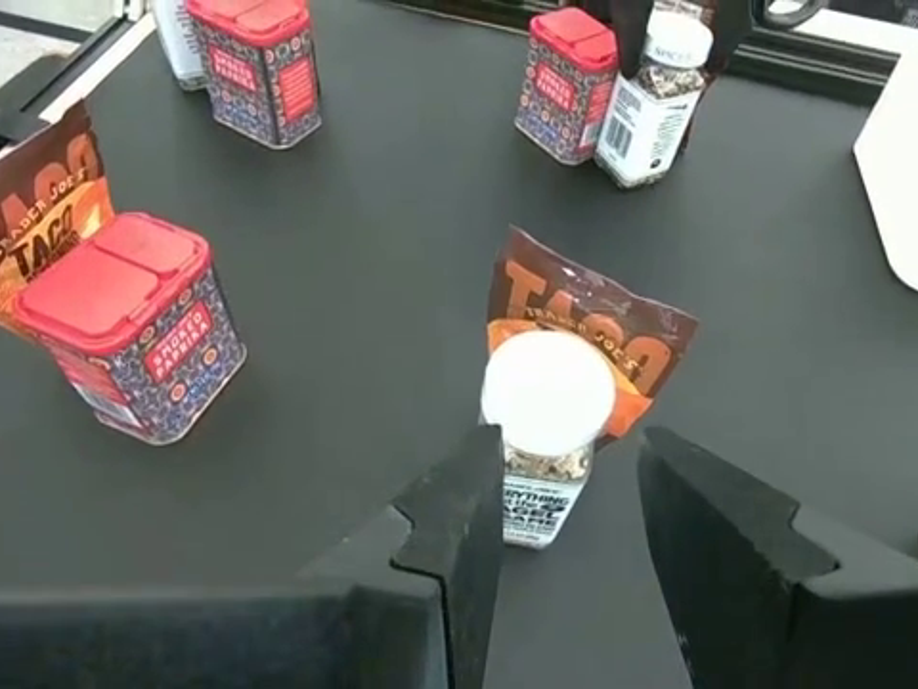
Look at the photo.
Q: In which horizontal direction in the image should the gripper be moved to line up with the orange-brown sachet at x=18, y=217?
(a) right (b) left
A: (b) left
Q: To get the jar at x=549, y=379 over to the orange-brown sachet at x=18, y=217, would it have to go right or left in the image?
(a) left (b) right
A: (a) left
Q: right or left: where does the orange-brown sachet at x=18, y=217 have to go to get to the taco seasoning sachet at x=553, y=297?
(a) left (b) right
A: (b) right
